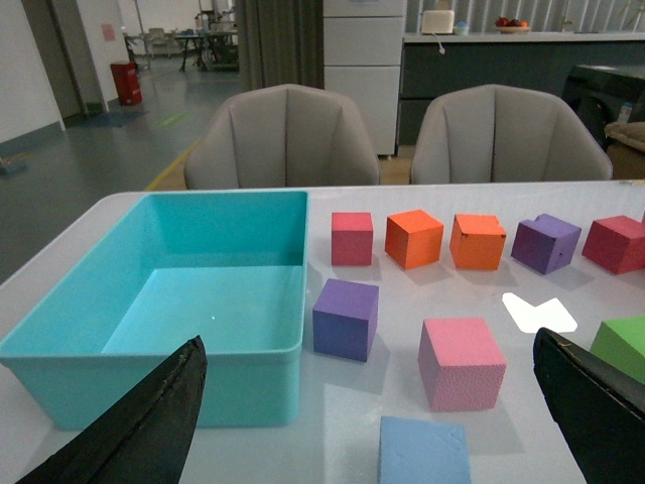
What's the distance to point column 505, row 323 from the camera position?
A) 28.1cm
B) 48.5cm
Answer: B)
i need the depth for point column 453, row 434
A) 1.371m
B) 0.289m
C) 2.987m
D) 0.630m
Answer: B)
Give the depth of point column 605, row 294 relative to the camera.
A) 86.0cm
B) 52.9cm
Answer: B)
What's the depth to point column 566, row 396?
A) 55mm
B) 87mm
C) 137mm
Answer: B)
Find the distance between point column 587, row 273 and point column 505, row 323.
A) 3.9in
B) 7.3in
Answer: B)
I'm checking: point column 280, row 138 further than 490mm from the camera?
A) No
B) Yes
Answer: B)
